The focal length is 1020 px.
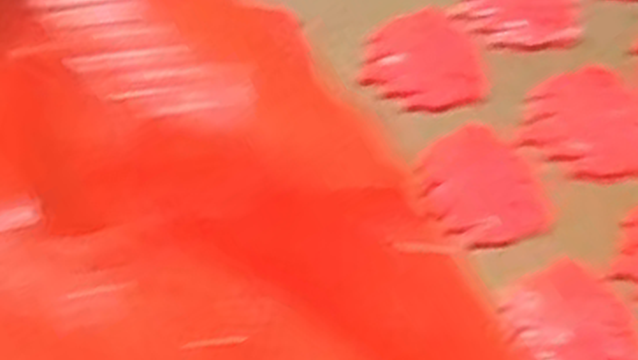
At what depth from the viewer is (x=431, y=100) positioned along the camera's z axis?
67.2 cm

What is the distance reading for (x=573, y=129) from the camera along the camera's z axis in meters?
0.656

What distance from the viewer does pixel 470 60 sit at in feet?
2.249

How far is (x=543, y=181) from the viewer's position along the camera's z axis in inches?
24.78

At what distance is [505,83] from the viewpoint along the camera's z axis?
700 millimetres

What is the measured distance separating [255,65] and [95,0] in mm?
38

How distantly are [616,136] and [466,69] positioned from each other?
10.4cm

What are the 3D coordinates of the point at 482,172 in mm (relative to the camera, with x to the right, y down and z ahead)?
(99, -4, 630)

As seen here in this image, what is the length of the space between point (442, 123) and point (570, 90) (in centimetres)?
8.8

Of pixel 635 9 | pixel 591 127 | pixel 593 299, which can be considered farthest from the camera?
pixel 635 9

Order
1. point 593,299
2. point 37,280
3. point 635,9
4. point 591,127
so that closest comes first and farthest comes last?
point 37,280 → point 593,299 → point 591,127 → point 635,9

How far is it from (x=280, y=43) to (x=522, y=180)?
422mm

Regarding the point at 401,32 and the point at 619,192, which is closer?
the point at 619,192

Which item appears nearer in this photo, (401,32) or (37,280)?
(37,280)

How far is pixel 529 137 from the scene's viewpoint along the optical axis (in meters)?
0.655

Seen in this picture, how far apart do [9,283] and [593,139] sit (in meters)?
0.515

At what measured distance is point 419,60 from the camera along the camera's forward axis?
679mm

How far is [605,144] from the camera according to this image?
651mm

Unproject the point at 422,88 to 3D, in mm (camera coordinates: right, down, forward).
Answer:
(68, -60, 674)

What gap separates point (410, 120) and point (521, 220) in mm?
103

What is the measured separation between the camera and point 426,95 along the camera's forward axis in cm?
67.2

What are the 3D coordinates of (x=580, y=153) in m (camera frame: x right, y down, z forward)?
(0.162, -0.017, 0.644)

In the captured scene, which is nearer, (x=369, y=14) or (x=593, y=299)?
(x=593, y=299)
